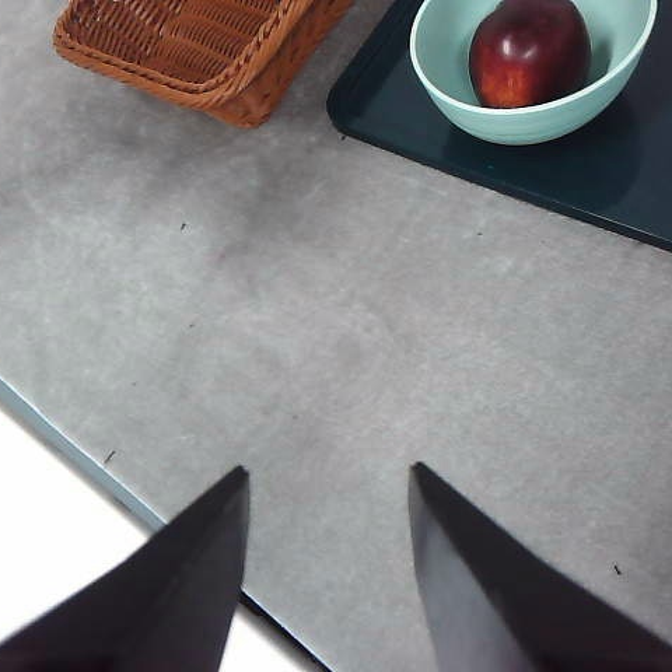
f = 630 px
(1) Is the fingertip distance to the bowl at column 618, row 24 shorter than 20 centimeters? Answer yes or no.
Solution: no
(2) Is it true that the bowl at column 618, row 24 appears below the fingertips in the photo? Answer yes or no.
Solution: No.
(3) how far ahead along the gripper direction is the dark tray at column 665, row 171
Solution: 23 centimeters in the pointing direction.
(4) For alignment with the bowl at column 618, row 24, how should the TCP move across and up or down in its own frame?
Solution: The sideways and vertical offset from the gripper's axis to the bowl at column 618, row 24 is 15 centimeters to the right and 10 centimeters up.
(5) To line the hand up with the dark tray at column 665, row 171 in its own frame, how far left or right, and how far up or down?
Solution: It's 17 centimeters to the right and 3 centimeters up.
